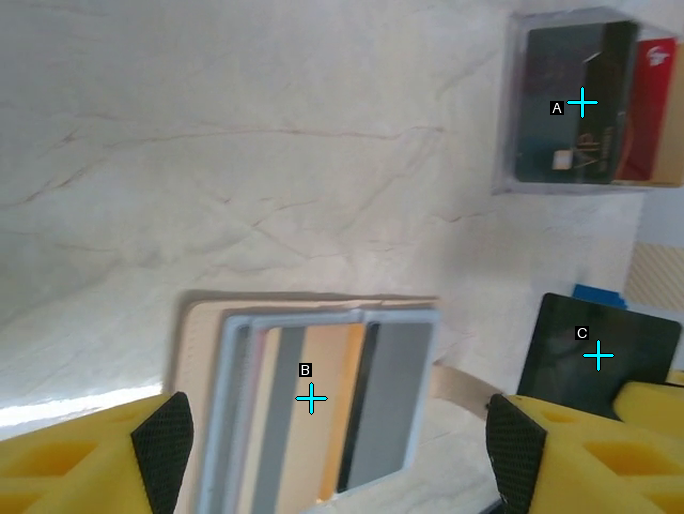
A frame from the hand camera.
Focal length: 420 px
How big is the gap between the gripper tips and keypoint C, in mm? 141
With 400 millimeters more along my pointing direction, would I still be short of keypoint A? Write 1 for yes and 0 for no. 0
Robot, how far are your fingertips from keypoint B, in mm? 95
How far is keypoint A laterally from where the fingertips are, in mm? right by 143
